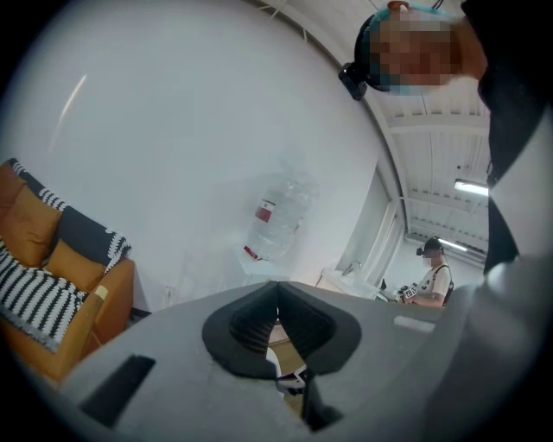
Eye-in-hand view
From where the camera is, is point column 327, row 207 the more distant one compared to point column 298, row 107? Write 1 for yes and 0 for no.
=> 1
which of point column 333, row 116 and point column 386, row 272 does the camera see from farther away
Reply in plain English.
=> Point column 386, row 272 is the more distant one.
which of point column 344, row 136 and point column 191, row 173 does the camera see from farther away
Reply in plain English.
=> I'd go with point column 344, row 136.
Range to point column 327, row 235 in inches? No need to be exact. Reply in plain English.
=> Estimated at 48 inches.
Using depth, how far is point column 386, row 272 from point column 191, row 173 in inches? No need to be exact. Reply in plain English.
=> Somewhere around 221 inches.
